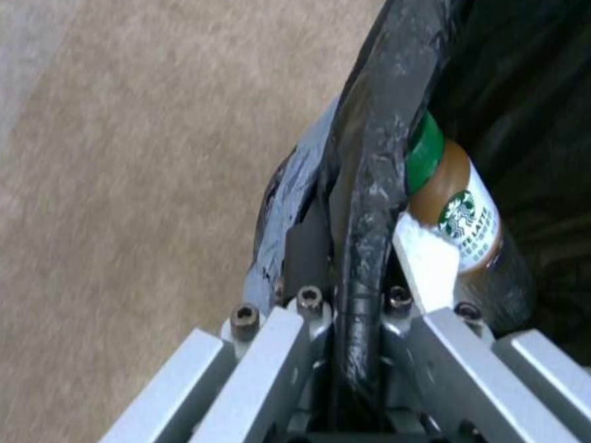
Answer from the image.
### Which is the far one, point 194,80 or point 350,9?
Point 350,9

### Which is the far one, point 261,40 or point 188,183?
Point 261,40

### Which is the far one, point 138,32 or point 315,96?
Point 315,96

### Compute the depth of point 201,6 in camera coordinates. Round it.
48 centimeters

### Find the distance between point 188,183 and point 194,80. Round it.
11 centimeters

